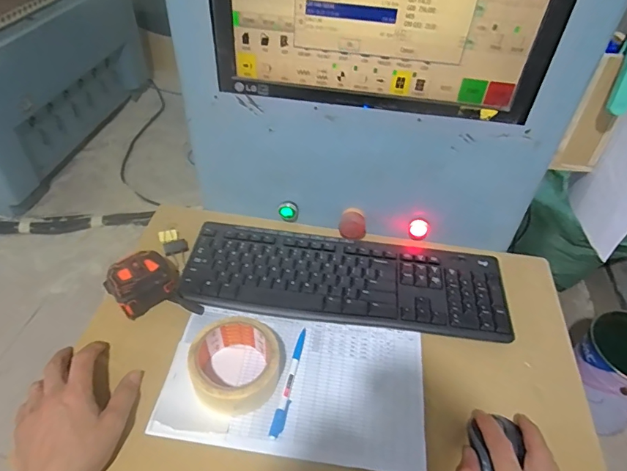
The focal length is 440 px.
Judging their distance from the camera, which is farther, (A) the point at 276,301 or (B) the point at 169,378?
(A) the point at 276,301

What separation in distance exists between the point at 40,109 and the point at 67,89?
0.263 metres

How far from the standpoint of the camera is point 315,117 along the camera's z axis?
22.59 inches

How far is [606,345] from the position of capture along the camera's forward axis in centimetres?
149.2

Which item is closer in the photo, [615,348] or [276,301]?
[276,301]

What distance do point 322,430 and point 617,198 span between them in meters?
0.446

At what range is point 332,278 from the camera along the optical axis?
60.2 centimetres

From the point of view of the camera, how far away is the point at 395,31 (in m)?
0.488

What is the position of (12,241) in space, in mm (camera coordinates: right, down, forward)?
(-1541, 28, 2243)

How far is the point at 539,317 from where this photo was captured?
1.927ft

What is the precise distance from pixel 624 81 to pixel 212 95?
48.2 cm

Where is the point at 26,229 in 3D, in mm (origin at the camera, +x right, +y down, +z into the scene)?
(-1480, -28, 2266)

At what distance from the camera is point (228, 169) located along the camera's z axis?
64.8 cm

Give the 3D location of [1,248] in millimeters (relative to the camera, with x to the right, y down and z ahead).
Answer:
(-1556, 64, 2191)

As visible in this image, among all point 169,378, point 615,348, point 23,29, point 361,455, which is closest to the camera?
point 361,455

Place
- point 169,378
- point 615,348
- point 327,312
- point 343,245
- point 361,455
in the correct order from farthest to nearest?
point 615,348 → point 343,245 → point 327,312 → point 169,378 → point 361,455

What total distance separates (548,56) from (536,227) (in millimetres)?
1408

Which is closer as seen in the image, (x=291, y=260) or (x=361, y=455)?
(x=361, y=455)

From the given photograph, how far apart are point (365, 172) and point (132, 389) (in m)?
0.410

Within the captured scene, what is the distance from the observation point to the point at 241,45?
0.522m

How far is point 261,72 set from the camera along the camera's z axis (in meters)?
0.544

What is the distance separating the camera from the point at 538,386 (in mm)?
535

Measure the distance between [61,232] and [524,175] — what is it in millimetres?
2316
